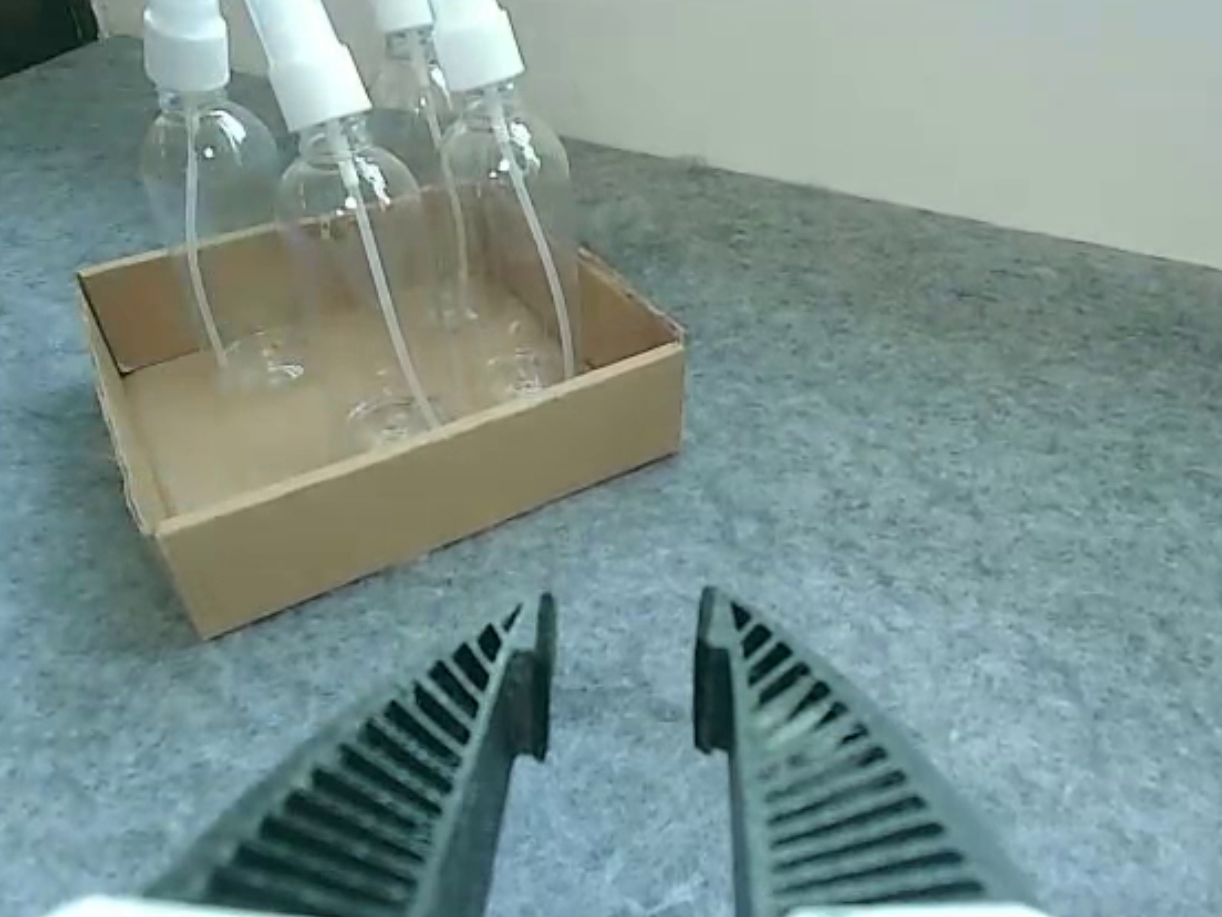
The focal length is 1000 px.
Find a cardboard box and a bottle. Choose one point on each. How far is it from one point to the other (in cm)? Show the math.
Cardboard box: at (246, 548), depth ≈ 25.2 cm
Bottle: at (503, 160), depth ≈ 28.8 cm
Difference across the image ≈ 12.3 cm
Depth difference = 28.8 − 25.2 = 3.6 cm
Total distance = √(difference across the image² + depth difference²) = √(12.3² + 3.6²) = 12.8 cm
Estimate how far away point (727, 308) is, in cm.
38.7
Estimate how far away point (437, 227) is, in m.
0.310
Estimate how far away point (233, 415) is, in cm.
33.7
